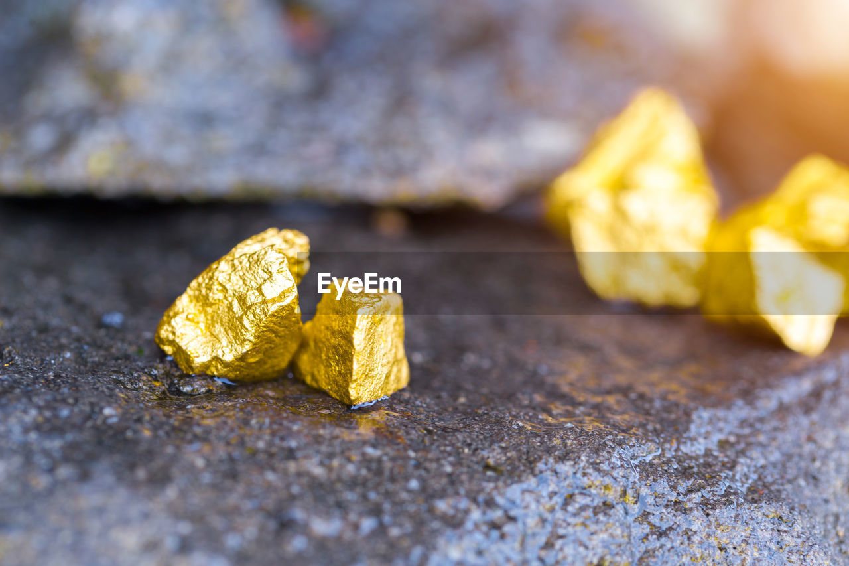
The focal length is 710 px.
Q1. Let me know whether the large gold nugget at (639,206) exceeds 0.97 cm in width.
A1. Yes.

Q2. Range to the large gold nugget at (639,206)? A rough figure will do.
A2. Approximately 8 cm.

